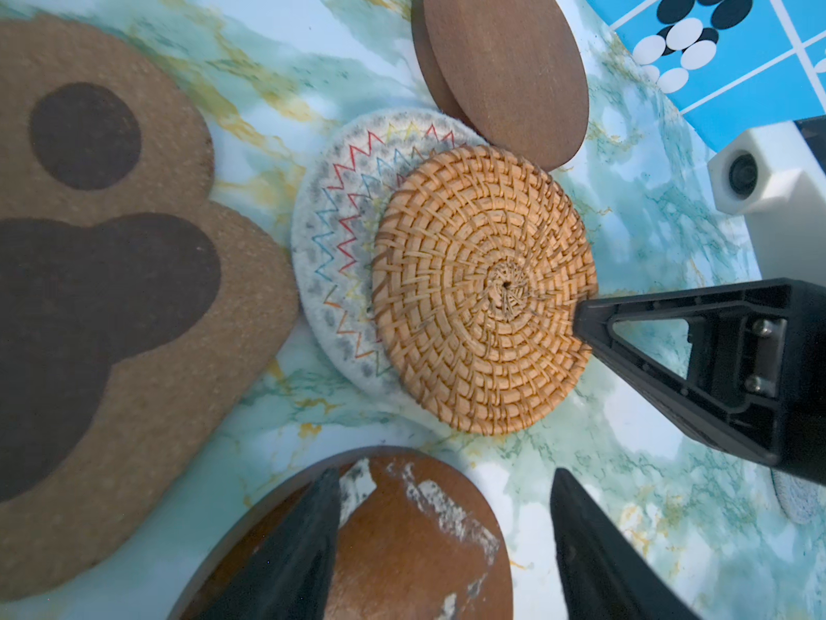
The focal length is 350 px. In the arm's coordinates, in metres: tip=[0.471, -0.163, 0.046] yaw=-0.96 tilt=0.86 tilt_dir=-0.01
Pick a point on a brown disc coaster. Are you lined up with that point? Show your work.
Brown disc coaster: at (409, 536)
Spot straight below the gripper: (404, 469)
Gap right in the image ≈ 0.003 m
Gap up in the image ≈ -0.019 m
Image right, in the arm's axes = (cos(yaw), sin(yaw)) = (cos(-0.96), sin(-0.96)) = (0.574, -0.819)
Image up, in the arm's axes = (-sin(yaw), cos(yaw)) = (0.819, 0.574)
Move = gap right · image right + gap up · image up = 0.003 · (0.574, -0.819) + (-0.019) · (0.819, 0.574) = (-0.014, -0.013) m
New position = tip + move = (0.471, -0.163) + (-0.014, -0.013) = (0.457, -0.176) m
Distance to move = √((-0.014)² + (-0.013)²) = 0.019 m
Lined up (within 0.02 m)? 0.019 < 0.02, so yes
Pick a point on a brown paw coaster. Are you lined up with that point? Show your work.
Brown paw coaster: at (61, 295)
Spot straight below the gripper: (404, 469)
Gap right in the image ≈ -0.084 m
Gap up in the image ≈ 0.045 m
Image right, in the arm's axes = (cos(yaw), sin(yaw)) = (cos(-0.96), sin(-0.96)) = (0.574, -0.819)
Image up, in the arm's axes = (-sin(yaw), cos(yaw)) = (0.819, 0.574)
Move = gap right · image right + gap up · image up = -0.084 · (0.574, -0.819) + 0.045 · (0.819, 0.574) = (-0.011, 0.095) m
New position = tip + move = (0.471, -0.163) + (-0.011, 0.095) = (0.460, -0.068) m
Distance to move = √((-0.011)² + 0.095²) = 0.096 m
Lined up (within 0.02 m)? 0.096 ≥ 0.02, so no
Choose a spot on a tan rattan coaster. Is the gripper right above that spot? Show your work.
Tan rattan coaster: at (484, 316)
Spot straight below the gripper: (404, 469)
Gap right in the image ≈ 0.033 m
Gap up in the image ≈ 0.048 m
Image right, in the arm's axes = (cos(yaw), sin(yaw)) = (cos(-0.96), sin(-0.96)) = (0.574, -0.819)
Image up, in the arm's axes = (-sin(yaw), cos(yaw)) = (0.819, 0.574)
Move = gap right · image right + gap up · image up = 0.033 · (0.574, -0.819) + 0.048 · (0.819, 0.574) = (0.058, 0.001) m
New position = tip + move = (0.471, -0.163) + (0.058, 0.001) = (0.529, -0.162) m
Distance to move = √(0.058² + 0.001²) = 0.058 m
Lined up (within 0.02 m)? 0.058 ≥ 0.02, so no
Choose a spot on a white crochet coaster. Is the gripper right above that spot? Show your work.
White crochet coaster: at (339, 242)
Spot straight below the gripper: (404, 469)
Gap right in the image ≈ -0.023 m
Gap up in the image ≈ 0.068 m
Image right, in the arm's axes = (cos(yaw), sin(yaw)) = (cos(-0.96), sin(-0.96)) = (0.574, -0.819)
Image up, in the arm's axes = (-sin(yaw), cos(yaw)) = (0.819, 0.574)
Move = gap right · image right + gap up · image up = -0.023 · (0.574, -0.819) + 0.068 · (0.819, 0.574) = (0.042, 0.058) m
New position = tip + move = (0.471, -0.163) + (0.042, 0.058) = (0.513, -0.105) m
Distance to move = √(0.042² + 0.058²) = 0.072 m
Lined up (within 0.02 m)? 0.072 ≥ 0.02, so no
